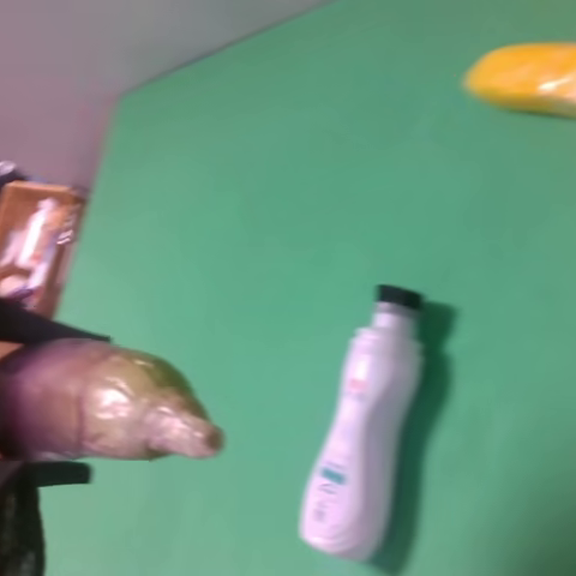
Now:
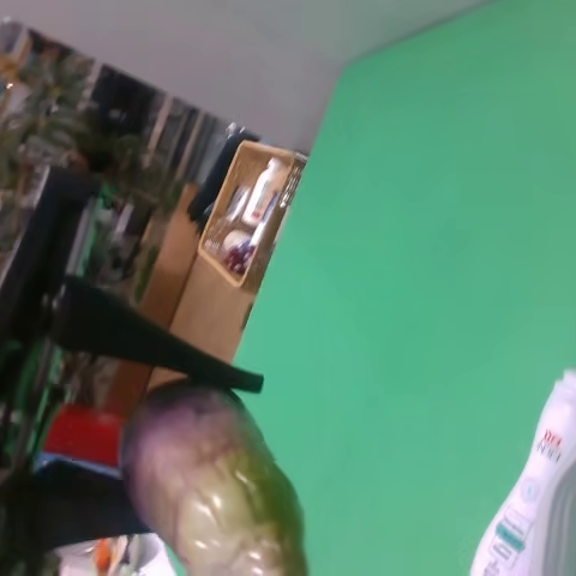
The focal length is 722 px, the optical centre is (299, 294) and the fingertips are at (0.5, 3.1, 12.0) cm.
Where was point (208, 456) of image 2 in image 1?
[100, 358]
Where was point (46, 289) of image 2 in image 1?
out of view
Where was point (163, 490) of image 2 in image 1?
[62, 393]
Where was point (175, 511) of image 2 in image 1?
[79, 403]
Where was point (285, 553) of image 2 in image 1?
[188, 402]
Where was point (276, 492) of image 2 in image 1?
[168, 369]
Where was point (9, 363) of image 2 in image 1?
out of view
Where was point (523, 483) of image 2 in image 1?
[339, 426]
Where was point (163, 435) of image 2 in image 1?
[46, 362]
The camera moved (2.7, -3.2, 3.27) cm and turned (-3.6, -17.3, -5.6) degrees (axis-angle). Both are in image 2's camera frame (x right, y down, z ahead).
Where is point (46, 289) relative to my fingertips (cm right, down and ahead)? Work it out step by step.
Match in image 1: out of view, so can't triangulate
Depth by eye ≈ 25.1 cm
Right of the camera = (x - centre x) · depth / focal length = (46 - 299) · 25.1 / 722 = -8.8 cm
Down from the camera = (y - centre y) · depth / focal length = (289 - 294) · 25.1 / 722 = -0.2 cm
Offset = (right, down, depth) - fingertips = (-8.8, -0.2, 25.1) - (0.5, 3.1, 12.0) = (-9.3, -3.3, 13.1) cm
Is that point where the fingertips would close? no
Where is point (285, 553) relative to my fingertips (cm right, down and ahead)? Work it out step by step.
Match in image 1: (188, 402)
Lens distortion: small
Without the rotation = (188, 402) rotated by (3.6, 17.3, 5.6) degrees = (400, 355)
Parallax in y = 355 - 553 = -198 px
Pixels from centre = 355 - 294 = 61 px
Depth = (focal length · move down - pixels from centre · move ahead) / parallax = (722 · (-3.2) - 61 · 3.27) / (-198) = (-2310.4 - 199.47) / (-198) = -2509.87 / (-198) = 12.7 cm
Right of the camera = (x - centre x) · depth / focal length = (285 - 299) · 12.7 / 722 = -0.2 cm
Down from the camera = (y - centre y) · depth / focal length = (553 - 294) · 12.7 / 722 = 4.6 cm
Offset = (right, down, depth) - fingertips = (-0.2, 4.6, 12.7) - (0.5, 3.1, 12.0) = (-0.7, 1.5, 0.7) cm
Is that point where the fingertips would close? maybe
